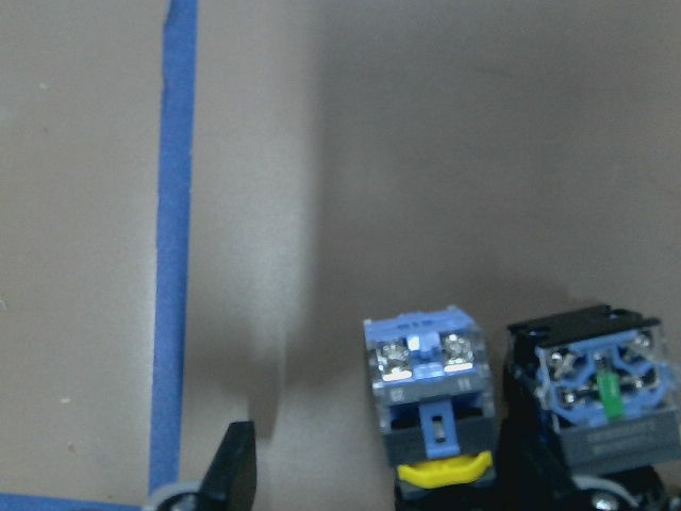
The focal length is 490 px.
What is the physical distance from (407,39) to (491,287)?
8.2cm

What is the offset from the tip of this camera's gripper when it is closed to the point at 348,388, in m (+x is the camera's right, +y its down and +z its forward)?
(-0.011, -0.014, 0.002)

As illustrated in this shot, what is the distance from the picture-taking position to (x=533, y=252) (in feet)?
0.517

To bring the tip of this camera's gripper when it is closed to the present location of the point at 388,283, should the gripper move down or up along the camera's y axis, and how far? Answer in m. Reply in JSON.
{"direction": "up", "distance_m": 0.049}

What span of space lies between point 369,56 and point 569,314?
0.334 feet

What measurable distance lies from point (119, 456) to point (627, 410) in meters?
0.157

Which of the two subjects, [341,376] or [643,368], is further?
[341,376]

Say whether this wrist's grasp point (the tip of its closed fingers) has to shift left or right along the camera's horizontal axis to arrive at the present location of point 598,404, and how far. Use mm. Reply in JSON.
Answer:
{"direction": "right", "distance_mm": 56}

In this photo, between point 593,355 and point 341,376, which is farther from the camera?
point 341,376

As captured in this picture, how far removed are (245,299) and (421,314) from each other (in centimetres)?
5.7

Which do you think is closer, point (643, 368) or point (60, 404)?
point (643, 368)

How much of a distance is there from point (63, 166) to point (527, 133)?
14.7 cm

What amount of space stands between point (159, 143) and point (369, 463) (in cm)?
12.5

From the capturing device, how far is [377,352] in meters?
0.131

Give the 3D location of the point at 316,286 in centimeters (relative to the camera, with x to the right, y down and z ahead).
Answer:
(-0.9, 1.0, 15.9)

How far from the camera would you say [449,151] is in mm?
155

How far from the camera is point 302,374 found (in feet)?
0.533

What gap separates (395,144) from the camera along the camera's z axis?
0.155 m

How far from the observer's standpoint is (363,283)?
15.9 centimetres

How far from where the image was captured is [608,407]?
0.430 ft

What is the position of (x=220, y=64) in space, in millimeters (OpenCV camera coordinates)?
(-39, -59, 153)

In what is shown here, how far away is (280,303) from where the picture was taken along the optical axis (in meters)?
0.160

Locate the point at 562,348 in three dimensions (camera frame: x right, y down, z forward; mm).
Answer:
(58, 25, 131)

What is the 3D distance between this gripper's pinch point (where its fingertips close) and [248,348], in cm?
5.2

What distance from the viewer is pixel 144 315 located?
161 millimetres
